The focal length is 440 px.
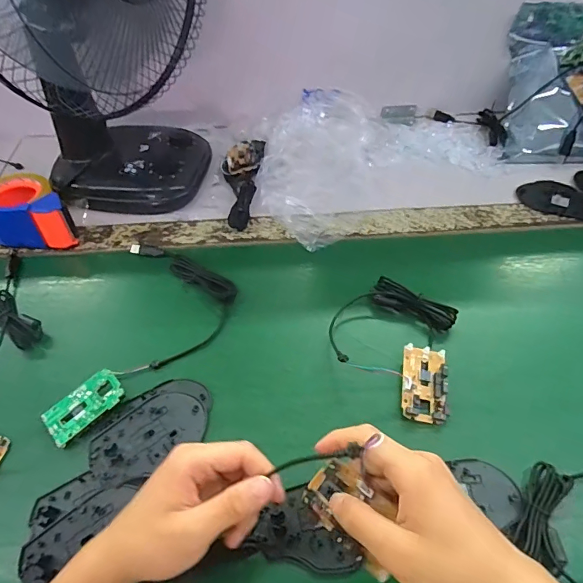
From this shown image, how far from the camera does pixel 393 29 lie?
90.8 centimetres

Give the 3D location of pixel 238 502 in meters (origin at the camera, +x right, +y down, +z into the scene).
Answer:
(-0.035, 0.140, 0.287)

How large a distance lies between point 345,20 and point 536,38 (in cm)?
34.6

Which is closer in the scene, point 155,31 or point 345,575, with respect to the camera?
point 345,575

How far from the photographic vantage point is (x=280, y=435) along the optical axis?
0.45m

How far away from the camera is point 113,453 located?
0.40 metres

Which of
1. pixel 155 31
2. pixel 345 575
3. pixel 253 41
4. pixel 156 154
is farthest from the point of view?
pixel 253 41

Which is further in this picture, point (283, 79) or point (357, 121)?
point (283, 79)

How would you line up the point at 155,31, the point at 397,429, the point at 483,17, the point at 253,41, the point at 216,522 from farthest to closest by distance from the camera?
the point at 483,17
the point at 253,41
the point at 155,31
the point at 397,429
the point at 216,522

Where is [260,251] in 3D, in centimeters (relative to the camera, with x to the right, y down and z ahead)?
(-4.0, -5.2, 57.1)

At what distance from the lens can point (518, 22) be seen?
698 mm

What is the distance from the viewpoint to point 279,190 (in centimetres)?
64.2

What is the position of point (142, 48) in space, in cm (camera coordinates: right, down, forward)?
(-19.6, -31.8, 58.2)

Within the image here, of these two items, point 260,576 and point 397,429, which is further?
point 397,429

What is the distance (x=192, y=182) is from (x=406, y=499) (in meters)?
0.53

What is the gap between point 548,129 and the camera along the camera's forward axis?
2.246ft

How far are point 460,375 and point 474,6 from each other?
828mm

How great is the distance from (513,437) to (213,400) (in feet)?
0.99

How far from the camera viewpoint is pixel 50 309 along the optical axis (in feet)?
1.77

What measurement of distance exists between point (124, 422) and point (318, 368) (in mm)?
206

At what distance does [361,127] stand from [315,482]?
59.1cm

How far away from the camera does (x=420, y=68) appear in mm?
947

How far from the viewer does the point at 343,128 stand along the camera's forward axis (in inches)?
27.66
